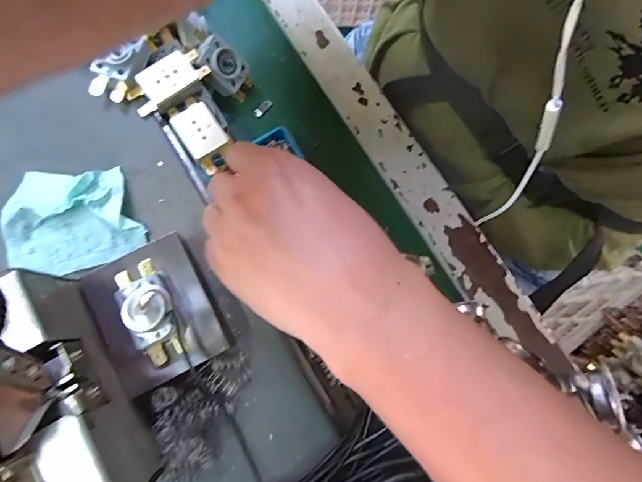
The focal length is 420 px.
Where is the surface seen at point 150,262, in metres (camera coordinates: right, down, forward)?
(-0.106, 0.014, 0.251)

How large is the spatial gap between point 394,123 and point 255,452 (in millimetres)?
261

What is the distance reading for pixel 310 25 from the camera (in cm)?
35.7

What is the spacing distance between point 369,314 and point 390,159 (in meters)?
0.195

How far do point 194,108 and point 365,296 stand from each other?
0.199 m

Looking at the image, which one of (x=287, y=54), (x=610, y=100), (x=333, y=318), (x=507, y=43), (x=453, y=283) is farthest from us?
(x=287, y=54)

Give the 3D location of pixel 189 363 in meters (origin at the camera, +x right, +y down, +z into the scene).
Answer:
(-0.079, 0.073, 0.243)

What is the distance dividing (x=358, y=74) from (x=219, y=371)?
0.837 feet

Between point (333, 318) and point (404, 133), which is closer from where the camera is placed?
point (333, 318)

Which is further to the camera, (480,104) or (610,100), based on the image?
(480,104)

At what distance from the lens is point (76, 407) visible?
18.4 cm

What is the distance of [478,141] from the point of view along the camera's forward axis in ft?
1.123

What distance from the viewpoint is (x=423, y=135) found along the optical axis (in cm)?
35.3

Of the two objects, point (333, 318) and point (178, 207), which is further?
point (178, 207)

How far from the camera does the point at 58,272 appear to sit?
0.870 feet

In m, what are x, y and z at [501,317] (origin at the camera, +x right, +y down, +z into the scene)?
(0.130, 0.056, 0.320)

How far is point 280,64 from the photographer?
35.3cm

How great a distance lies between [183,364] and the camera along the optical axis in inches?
9.54

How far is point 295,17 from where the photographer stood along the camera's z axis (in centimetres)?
36.2

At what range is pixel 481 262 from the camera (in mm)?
326

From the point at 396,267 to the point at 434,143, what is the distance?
203 millimetres

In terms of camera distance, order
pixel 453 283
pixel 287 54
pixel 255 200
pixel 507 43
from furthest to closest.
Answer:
pixel 287 54 → pixel 453 283 → pixel 507 43 → pixel 255 200

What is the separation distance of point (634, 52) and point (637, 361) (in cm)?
51.1
